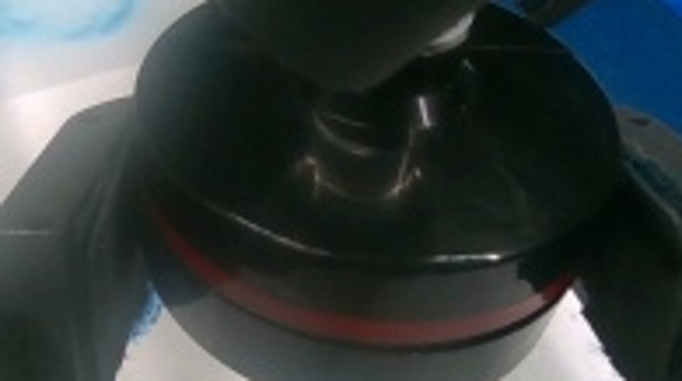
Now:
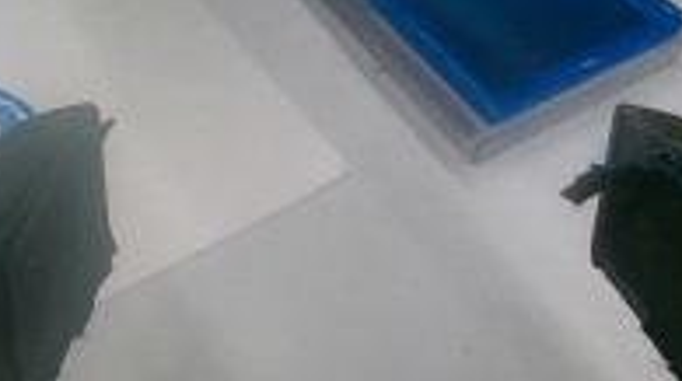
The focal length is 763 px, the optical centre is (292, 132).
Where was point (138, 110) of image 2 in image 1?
hidden
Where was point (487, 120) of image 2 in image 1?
hidden
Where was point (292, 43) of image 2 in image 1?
hidden
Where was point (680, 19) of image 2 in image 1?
out of view
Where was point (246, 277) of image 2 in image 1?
out of view
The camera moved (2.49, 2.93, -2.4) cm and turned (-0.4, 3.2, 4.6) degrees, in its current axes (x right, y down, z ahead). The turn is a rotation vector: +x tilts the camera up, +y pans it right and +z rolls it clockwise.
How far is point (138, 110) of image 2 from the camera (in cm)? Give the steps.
Same point in image 1: hidden, so can't triangulate
Depth by eye ≈ 19.6 cm
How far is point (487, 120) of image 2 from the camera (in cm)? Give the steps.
Same point in image 1: hidden, so can't triangulate
Depth by eye ≈ 19.0 cm
